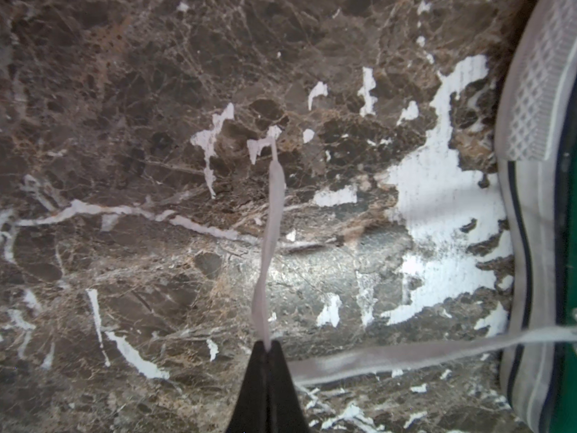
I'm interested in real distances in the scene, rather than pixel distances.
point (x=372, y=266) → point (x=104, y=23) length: 17.9 cm
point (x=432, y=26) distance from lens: 11.8 cm
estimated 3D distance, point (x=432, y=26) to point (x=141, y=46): 13.5 cm
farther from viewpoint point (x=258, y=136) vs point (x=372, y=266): point (x=372, y=266)
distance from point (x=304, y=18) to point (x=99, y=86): 10.2 cm
